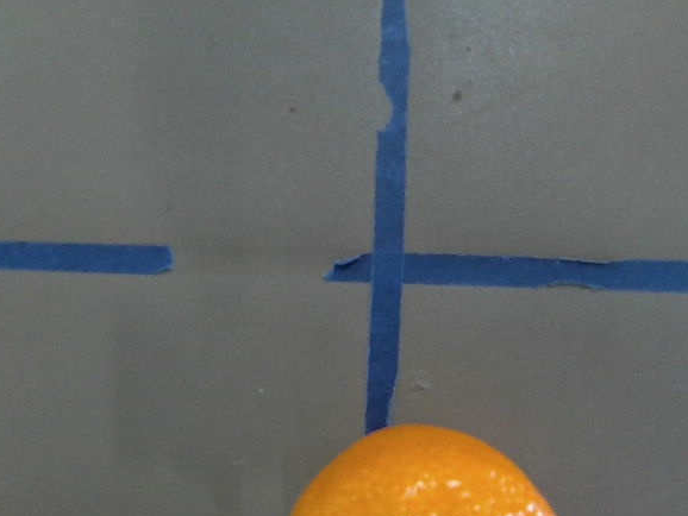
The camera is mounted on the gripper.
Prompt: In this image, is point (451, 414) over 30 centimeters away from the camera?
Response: no

